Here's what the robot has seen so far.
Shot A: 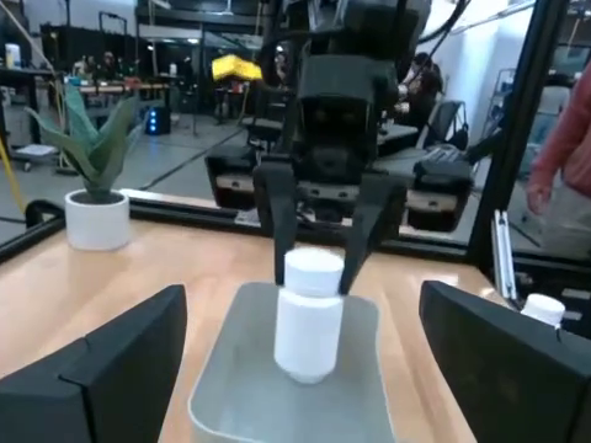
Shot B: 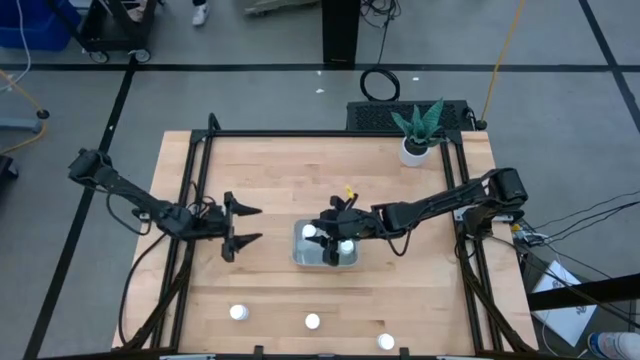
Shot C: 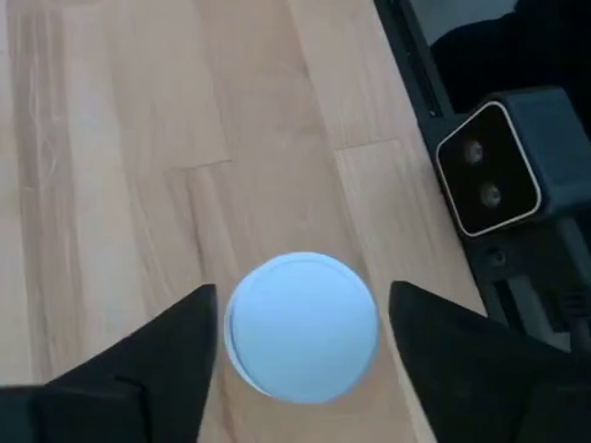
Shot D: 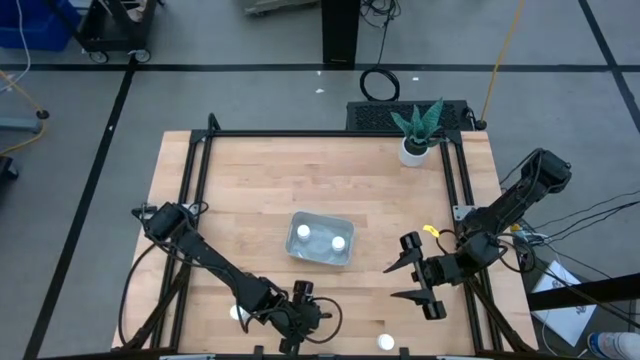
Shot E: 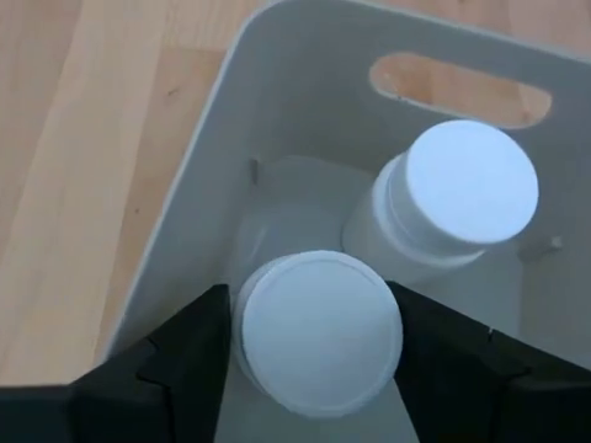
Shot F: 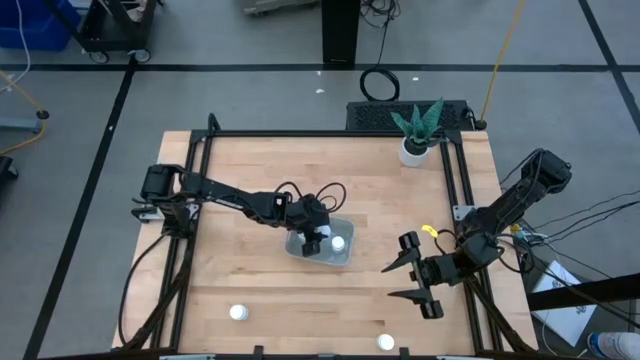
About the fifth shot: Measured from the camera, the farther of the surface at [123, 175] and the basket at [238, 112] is the surface at [123, 175].
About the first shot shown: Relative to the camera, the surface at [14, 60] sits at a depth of 144.2 inches.
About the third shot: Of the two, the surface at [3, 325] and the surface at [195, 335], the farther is the surface at [3, 325].
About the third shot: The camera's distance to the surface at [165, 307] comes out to 6.3 inches.
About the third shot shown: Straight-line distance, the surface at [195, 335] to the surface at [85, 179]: 4.8 inches.
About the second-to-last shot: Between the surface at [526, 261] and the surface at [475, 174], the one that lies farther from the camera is the surface at [526, 261].
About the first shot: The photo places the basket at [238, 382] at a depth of 14.9 inches.
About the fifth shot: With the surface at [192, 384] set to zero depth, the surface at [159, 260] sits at 1.2 inches.
